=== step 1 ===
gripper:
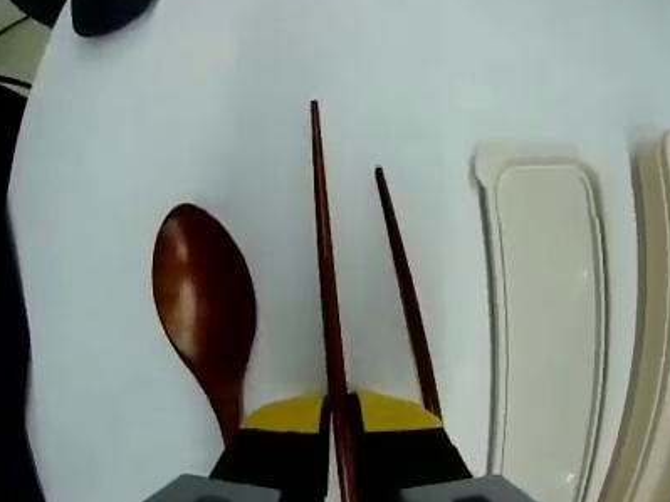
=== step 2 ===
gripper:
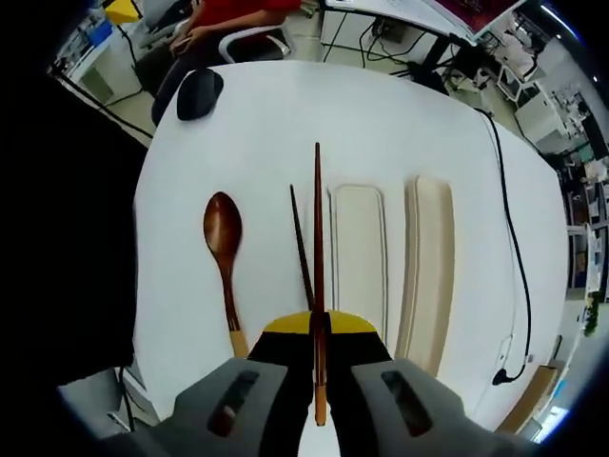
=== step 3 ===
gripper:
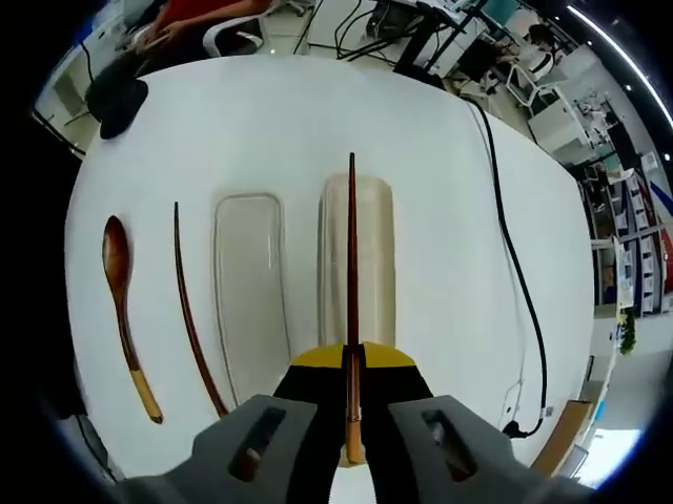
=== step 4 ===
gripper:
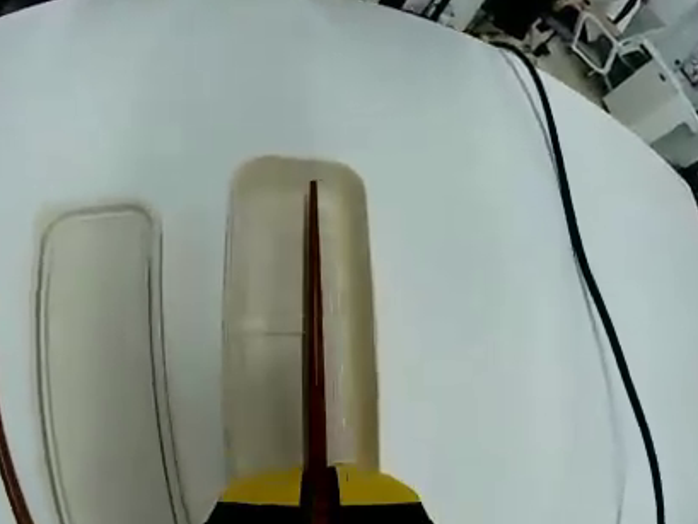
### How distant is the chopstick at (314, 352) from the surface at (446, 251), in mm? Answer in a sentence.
Between the surface at (446, 251) and the chopstick at (314, 352), the distance is 86 millimeters.

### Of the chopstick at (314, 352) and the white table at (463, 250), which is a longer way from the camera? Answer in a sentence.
In terms of distance to the camera, between the chopstick at (314, 352) and the white table at (463, 250) the larger belongs to the white table.

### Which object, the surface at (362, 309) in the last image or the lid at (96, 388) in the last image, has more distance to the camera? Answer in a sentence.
Between the surface at (362, 309) in the last image and the lid at (96, 388) in the last image, the more distant from the lens is the surface at (362, 309) in the last image.

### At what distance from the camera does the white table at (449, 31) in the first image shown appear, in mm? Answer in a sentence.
The distance from the camera to the white table at (449, 31) in the first image shown is 131 millimeters.

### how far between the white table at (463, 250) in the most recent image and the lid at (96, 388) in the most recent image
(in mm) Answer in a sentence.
The segment joining the white table at (463, 250) in the most recent image and the lid at (96, 388) in the most recent image has a length of 177 millimeters.

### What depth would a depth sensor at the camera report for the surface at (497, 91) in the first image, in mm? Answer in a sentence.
The distance between the lens and the surface at (497, 91) in the first image is 127 millimeters.

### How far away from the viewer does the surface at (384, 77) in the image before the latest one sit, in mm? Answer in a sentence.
The surface at (384, 77) in the image before the latest one lies at roughly 232 millimeters from the camera.

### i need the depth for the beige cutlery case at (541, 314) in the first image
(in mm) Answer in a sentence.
The distance from the camera to the beige cutlery case at (541, 314) in the first image is 119 millimeters.

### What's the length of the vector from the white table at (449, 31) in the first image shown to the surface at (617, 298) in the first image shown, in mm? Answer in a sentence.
A string stretched from the white table at (449, 31) in the first image shown to the surface at (617, 298) in the first image shown would measure 139 millimeters.

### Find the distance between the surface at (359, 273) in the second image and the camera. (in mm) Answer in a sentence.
From the lens, the surface at (359, 273) in the second image is about 186 millimeters away.

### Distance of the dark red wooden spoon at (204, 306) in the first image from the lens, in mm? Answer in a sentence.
Along the camera's viewing axis, the dark red wooden spoon at (204, 306) in the first image is 113 millimeters out.

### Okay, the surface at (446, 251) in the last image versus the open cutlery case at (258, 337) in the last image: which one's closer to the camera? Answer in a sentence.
The surface at (446, 251) in the last image and the open cutlery case at (258, 337) in the last image differ in depth, and the closer of them is the open cutlery case at (258, 337) in the last image.

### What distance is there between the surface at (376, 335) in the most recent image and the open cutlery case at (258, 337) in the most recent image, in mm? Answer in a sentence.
The segment joining the surface at (376, 335) in the most recent image and the open cutlery case at (258, 337) in the most recent image has a length of 49 millimeters.

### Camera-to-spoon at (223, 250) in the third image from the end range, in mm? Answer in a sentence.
The scene depth at the spoon at (223, 250) in the third image from the end is 170 millimeters.

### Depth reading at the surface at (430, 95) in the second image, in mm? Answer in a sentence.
The scene depth at the surface at (430, 95) in the second image is 251 millimeters.

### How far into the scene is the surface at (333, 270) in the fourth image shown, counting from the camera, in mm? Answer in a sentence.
The surface at (333, 270) in the fourth image shown appears at a camera distance of 151 millimeters.

